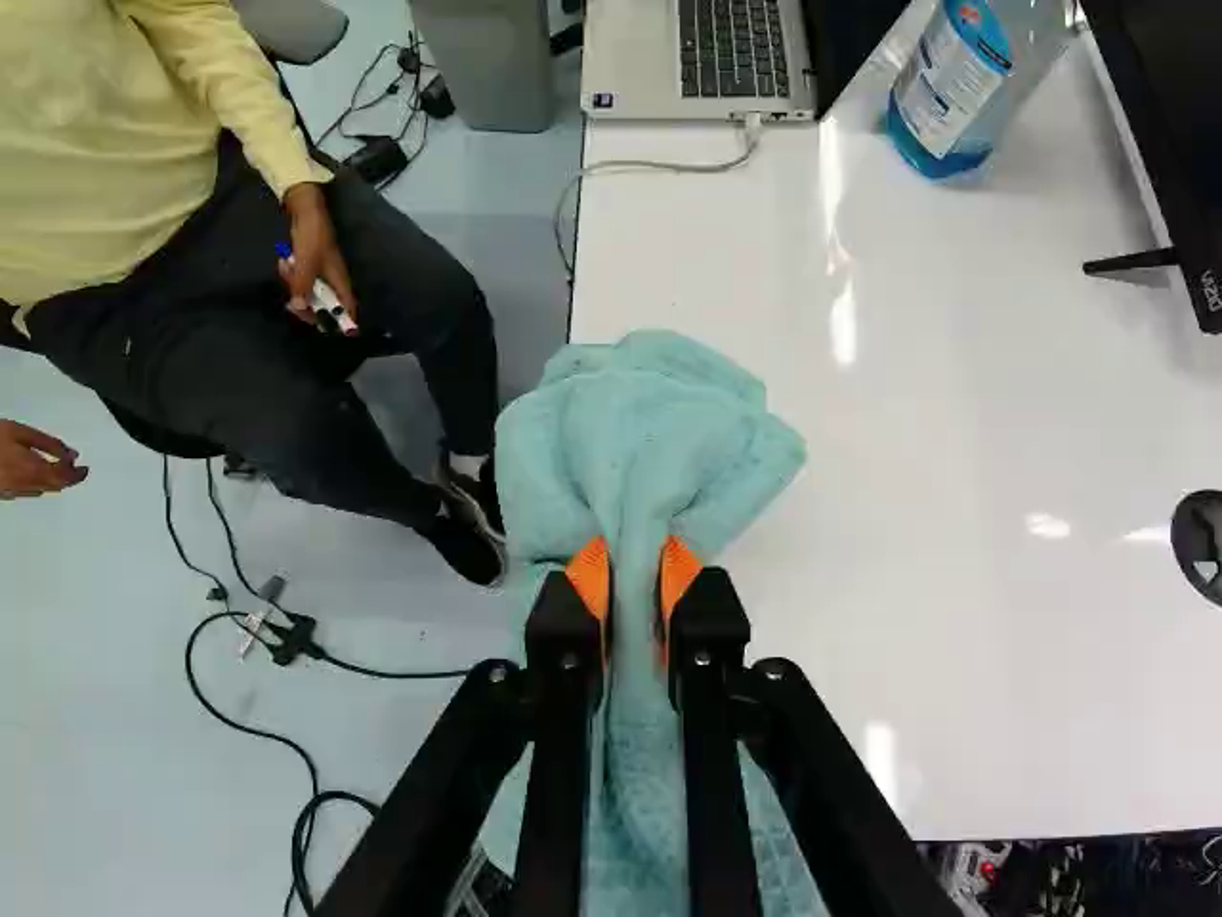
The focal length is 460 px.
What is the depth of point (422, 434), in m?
1.180
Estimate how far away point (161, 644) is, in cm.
105.5
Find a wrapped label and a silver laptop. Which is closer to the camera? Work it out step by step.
Wrapped label: pixel (951, 81), depth: about 35.2 cm
Silver laptop: pixel (652, 65), depth: about 43.8 cm
Comparison: 35.2 < 43.8
Answer: wrapped label
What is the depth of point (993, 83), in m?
0.329
